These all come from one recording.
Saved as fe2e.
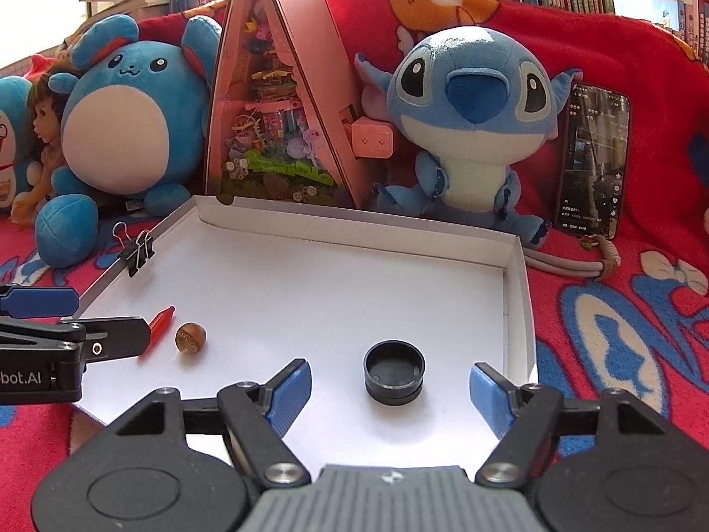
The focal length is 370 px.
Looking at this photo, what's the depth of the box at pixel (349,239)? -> around 30.7 cm
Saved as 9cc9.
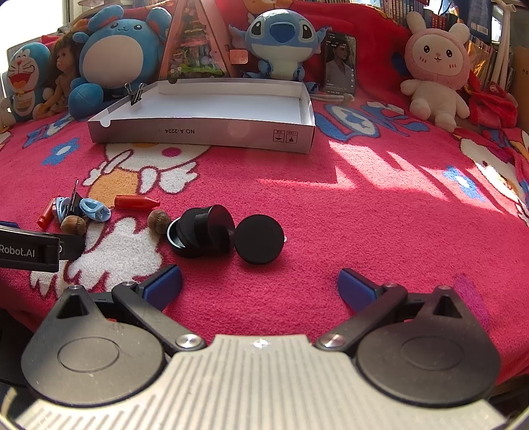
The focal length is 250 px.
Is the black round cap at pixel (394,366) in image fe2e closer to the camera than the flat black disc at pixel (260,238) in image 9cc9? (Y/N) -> N
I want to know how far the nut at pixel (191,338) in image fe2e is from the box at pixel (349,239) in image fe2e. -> around 15.3 cm
